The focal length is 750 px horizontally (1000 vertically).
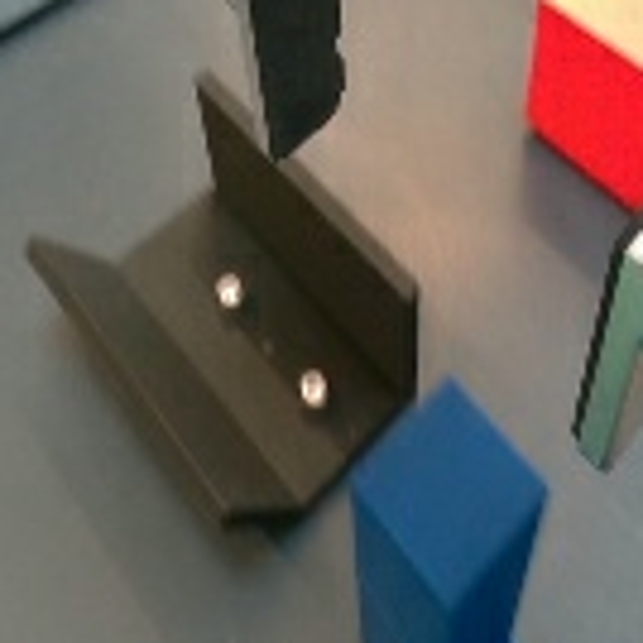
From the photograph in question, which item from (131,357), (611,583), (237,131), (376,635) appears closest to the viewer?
(376,635)

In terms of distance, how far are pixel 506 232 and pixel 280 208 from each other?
100 mm

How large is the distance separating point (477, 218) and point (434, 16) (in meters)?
0.112

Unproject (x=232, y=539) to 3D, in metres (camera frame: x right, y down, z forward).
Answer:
(-0.031, 0.057, 0.262)

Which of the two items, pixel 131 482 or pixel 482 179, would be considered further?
pixel 482 179

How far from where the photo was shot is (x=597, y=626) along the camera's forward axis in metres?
0.234

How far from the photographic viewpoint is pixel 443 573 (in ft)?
0.470

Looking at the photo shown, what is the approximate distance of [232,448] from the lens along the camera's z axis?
10.21 inches

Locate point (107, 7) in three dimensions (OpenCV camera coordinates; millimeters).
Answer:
(-112, -124, 421)

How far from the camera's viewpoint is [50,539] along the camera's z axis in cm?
26.9

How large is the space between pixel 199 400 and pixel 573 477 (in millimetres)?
136

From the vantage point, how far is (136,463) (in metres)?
0.281

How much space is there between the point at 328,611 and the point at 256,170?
0.128 metres

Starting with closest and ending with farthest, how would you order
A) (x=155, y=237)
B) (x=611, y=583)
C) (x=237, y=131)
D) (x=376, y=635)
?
(x=376, y=635)
(x=611, y=583)
(x=237, y=131)
(x=155, y=237)

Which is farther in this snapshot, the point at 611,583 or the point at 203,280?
the point at 203,280

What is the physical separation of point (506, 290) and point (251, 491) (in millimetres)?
127

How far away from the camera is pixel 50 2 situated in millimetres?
425

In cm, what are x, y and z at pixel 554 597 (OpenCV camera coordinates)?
(7.8, 6.9, 24.0)

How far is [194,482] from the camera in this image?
0.234 meters

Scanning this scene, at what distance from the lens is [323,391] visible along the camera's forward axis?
0.273 m

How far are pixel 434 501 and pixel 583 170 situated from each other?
22.2 cm

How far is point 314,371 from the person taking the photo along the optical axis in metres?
0.278
